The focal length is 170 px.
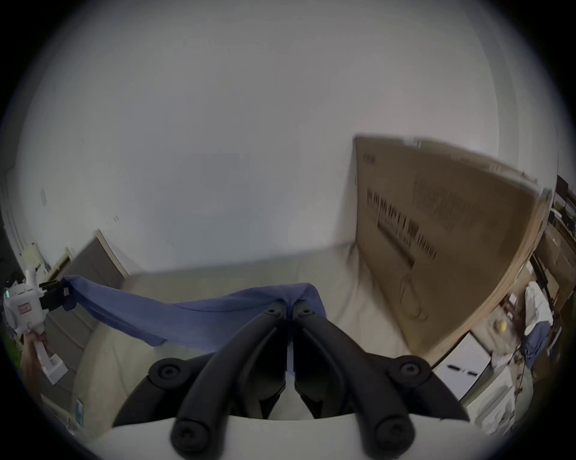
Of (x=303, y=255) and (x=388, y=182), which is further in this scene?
(x=303, y=255)

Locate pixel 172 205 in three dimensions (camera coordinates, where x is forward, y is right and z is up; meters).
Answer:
(0.642, -0.510, 0.109)

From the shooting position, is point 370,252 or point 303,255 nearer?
point 370,252

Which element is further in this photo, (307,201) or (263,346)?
(307,201)

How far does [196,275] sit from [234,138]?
623 mm

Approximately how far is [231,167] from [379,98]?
626mm

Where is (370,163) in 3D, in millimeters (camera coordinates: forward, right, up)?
(492, 270, 221)

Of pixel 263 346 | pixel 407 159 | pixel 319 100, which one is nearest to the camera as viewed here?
pixel 263 346

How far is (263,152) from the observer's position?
0.568 meters

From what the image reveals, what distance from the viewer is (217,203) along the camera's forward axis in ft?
2.153

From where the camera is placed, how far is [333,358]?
5.3cm

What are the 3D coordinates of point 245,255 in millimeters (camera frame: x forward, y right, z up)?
(797, -204, -120)

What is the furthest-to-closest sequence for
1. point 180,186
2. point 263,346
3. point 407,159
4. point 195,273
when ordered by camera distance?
1. point 195,273
2. point 180,186
3. point 407,159
4. point 263,346

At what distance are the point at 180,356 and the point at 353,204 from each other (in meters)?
0.879

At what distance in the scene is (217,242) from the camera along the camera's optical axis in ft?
2.479

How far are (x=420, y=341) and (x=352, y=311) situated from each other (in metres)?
0.236

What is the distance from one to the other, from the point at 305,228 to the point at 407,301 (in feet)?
1.624

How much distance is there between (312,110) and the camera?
493mm

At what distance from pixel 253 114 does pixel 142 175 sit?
0.548 metres

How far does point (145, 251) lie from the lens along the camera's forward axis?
2.525ft

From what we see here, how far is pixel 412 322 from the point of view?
329 mm

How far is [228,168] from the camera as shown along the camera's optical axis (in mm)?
586

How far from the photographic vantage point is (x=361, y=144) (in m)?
0.516
